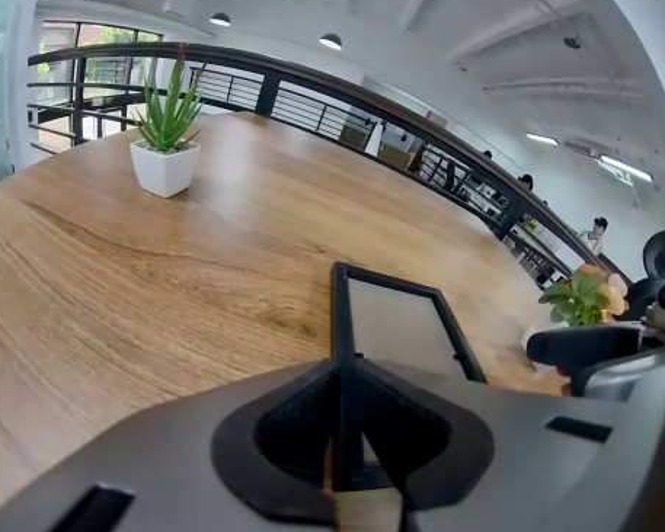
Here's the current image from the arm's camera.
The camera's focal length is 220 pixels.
Who is nearer to the camera, the small green plant seen at (168, 131) or the point at (466, 66)?
A. the point at (466, 66)
B. the small green plant seen at (168, 131)
B. the small green plant seen at (168, 131)
If I'm looking through this camera, how far away is the point at (491, 265)?
A. 0.28 m
B. 0.40 m
B. 0.40 m
Does the point at (322, 58) lie farther from the camera than the point at (252, 133)?
A. Yes
B. No
A. Yes
What's the distance to the point at (428, 396) from the camera position?
A. 0.07 m
B. 0.03 m
A. 0.07 m
how much behind the point at (141, 233) is the point at (451, 124)
A. 4.29 m
B. 8.35 m
A. 4.29 m
